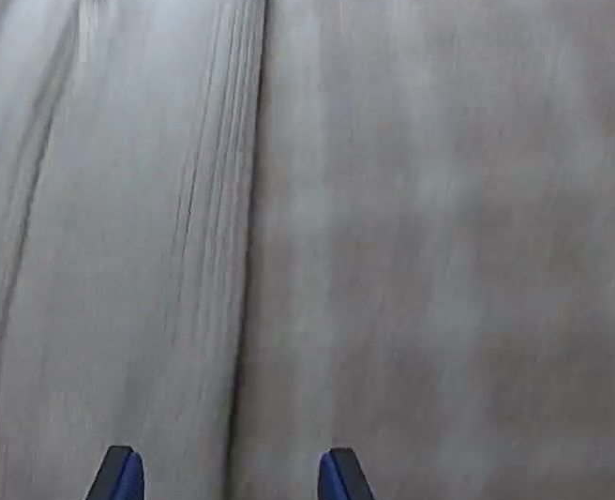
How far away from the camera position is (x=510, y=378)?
4.98 inches

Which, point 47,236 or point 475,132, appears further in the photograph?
point 47,236

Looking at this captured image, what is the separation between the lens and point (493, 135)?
15.3 cm

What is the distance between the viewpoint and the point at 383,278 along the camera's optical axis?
0.491 ft

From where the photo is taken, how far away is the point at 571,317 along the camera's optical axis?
12.6 centimetres

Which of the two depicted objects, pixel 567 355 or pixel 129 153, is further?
pixel 129 153

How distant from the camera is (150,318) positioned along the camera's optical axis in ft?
0.56

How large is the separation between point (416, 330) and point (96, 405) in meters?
0.10

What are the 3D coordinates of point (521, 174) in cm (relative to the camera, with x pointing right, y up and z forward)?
(5.7, 2.0, 14.5)

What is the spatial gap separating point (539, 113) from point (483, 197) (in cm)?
3.1

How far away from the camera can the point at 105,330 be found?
0.575ft

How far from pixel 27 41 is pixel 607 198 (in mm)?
292

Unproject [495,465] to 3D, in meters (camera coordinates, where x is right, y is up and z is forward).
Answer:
(0.044, -0.047, 0.120)

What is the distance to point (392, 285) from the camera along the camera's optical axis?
5.83 inches

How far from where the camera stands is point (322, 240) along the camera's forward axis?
0.16 metres

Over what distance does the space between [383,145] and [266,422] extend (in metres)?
0.08

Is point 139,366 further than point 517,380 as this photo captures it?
Yes
